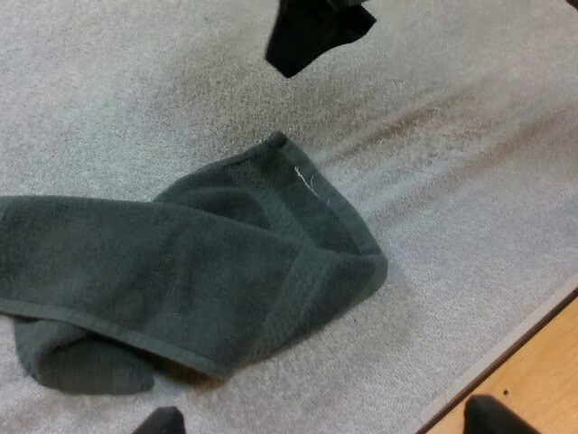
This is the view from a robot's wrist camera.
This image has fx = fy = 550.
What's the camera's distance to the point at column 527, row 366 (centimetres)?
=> 40.4
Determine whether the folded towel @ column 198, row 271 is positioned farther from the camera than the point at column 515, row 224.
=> No
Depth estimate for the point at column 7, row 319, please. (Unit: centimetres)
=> 36.7
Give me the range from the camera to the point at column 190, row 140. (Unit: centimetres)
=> 46.0
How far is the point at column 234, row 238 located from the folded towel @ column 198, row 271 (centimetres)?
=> 3.6
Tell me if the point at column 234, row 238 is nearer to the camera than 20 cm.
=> No
